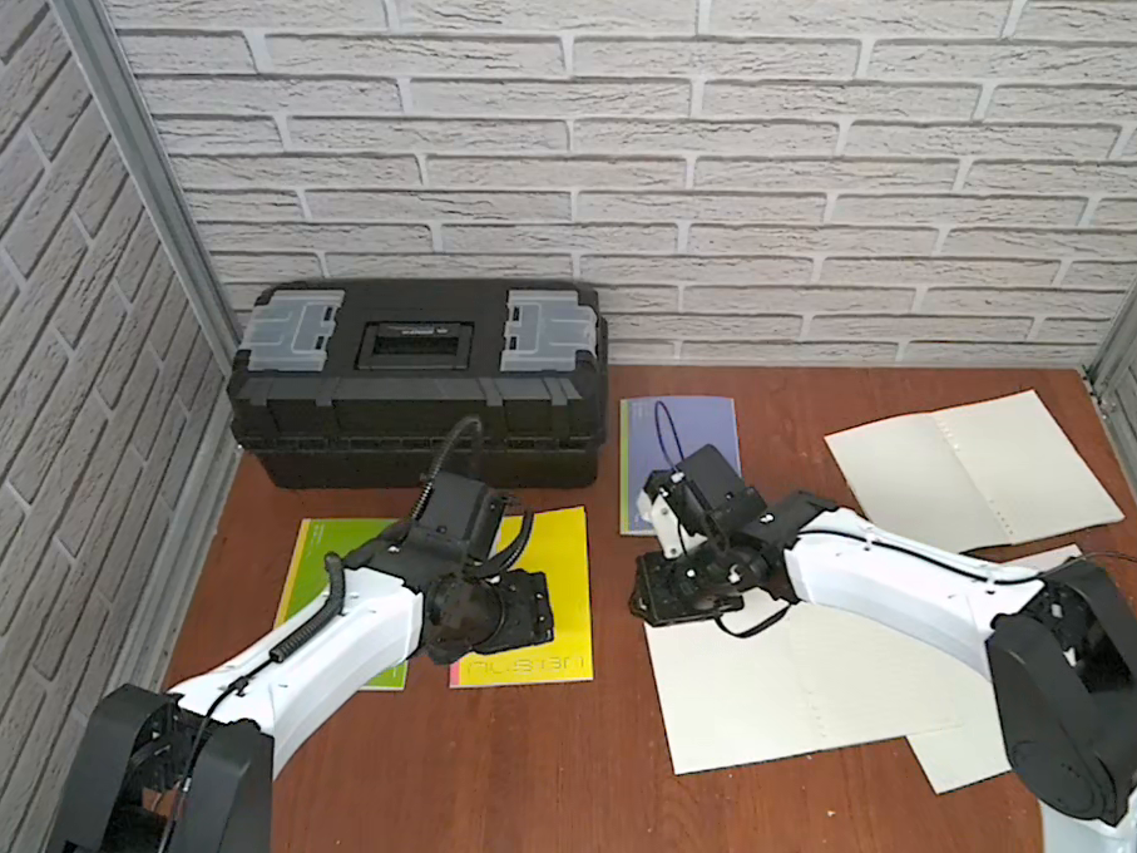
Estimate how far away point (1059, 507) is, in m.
1.089
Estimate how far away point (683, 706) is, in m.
0.927
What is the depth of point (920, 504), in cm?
109.4
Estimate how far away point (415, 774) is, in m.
0.884
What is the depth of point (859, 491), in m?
1.102
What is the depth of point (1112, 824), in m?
0.533
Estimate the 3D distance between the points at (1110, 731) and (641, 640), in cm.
52.7
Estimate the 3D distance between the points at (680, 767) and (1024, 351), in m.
0.770
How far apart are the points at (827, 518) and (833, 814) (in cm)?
35.2
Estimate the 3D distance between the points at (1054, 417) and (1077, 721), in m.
0.761
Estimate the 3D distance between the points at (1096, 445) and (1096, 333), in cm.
17.6
